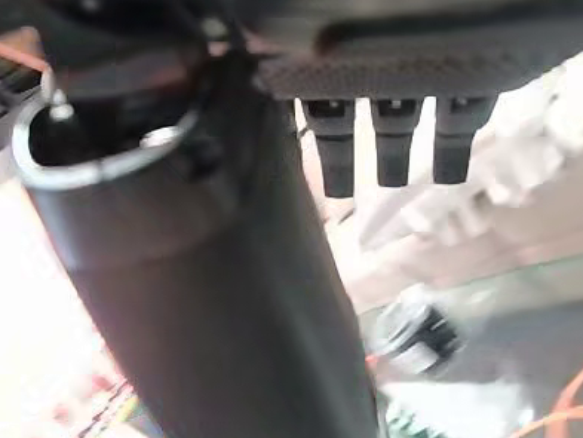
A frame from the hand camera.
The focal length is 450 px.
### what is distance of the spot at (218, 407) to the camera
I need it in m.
About 0.082 m from the camera.

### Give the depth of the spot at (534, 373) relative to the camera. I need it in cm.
Maybe 33.7 cm.

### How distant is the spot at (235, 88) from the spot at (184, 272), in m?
Estimated: 0.027 m.

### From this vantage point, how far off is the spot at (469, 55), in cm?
It's roughly 5.2 cm from the lens.

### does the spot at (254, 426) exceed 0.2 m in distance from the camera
No.

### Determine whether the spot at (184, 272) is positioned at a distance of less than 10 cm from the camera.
Yes.

